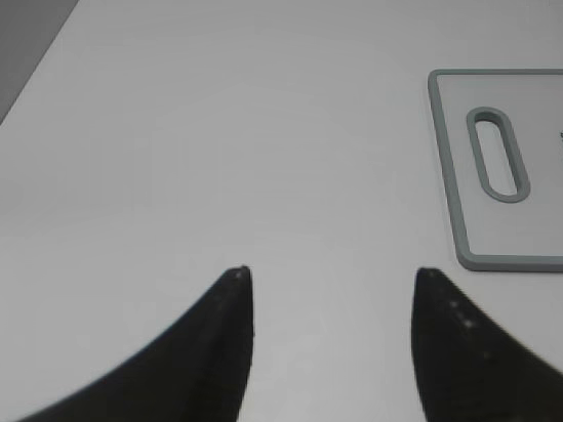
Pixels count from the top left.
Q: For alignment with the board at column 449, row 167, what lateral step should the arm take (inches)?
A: 4.1 right
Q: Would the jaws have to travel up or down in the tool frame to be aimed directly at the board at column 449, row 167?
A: down
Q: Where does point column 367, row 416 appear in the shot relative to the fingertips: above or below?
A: below
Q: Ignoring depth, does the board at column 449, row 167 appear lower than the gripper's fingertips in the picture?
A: no
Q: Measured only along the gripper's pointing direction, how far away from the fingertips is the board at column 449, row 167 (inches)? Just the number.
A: 12.1
